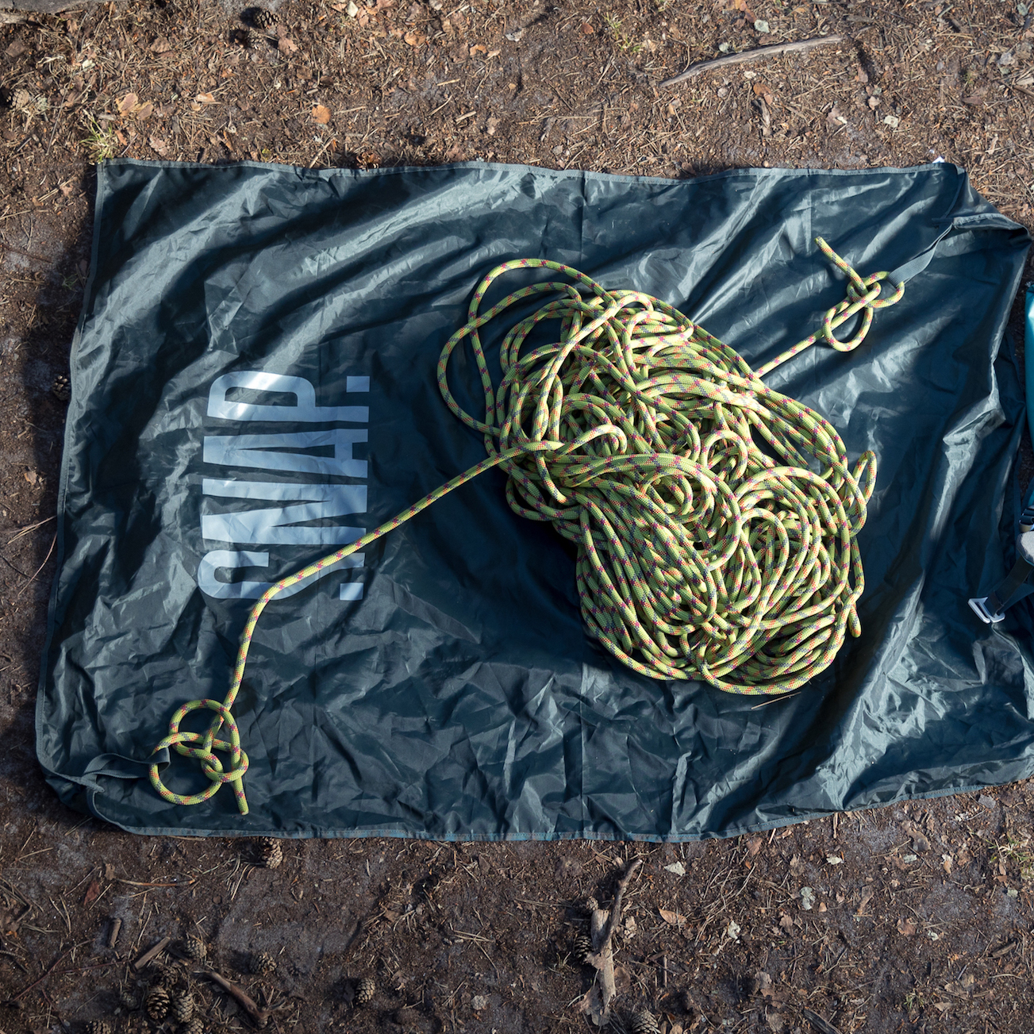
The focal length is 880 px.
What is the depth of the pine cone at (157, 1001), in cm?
205.7
